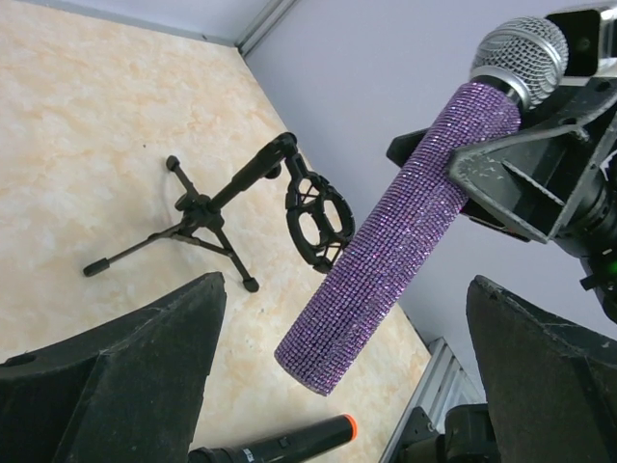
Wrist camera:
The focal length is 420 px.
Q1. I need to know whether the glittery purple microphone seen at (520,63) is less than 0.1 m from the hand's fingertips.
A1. No

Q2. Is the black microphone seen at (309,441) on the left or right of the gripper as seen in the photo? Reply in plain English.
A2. The lateral correction needed for the black microphone seen at (309,441) is to the left.

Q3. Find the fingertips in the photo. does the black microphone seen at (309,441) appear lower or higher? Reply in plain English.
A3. In the photo, the black microphone seen at (309,441) appears lower than the fingertips.

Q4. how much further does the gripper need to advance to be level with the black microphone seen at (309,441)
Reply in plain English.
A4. The fingertips would draw even with the black microphone seen at (309,441) after a forward move of 0.031 m.

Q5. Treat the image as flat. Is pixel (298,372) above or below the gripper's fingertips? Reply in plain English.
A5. Pixel (298,372) appears below the gripper's fingertips in the image.

